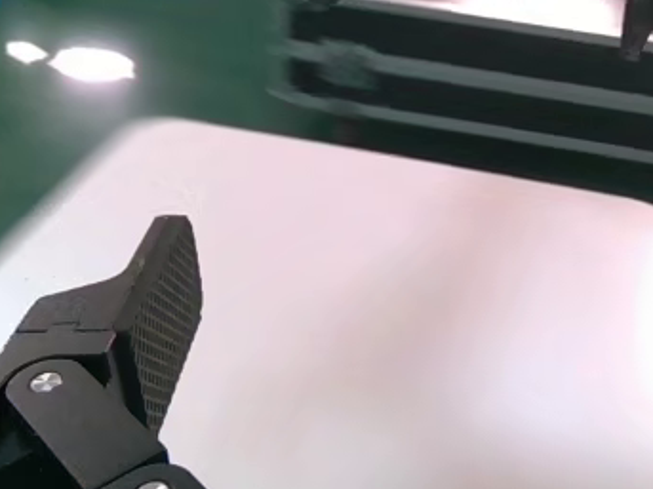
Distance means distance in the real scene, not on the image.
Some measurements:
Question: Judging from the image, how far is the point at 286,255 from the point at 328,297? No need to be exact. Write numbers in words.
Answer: six centimetres

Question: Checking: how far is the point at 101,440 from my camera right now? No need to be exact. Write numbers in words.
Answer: ten centimetres

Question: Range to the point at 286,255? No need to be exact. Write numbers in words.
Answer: seventy-three centimetres

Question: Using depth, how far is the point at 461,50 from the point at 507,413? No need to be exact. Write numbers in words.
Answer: one hundred fifty-six centimetres

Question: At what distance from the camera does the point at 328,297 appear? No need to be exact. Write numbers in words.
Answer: sixty-nine centimetres

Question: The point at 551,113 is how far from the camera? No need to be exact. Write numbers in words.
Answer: two hundred seven centimetres

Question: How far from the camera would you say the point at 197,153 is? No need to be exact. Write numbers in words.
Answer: eighty-six centimetres

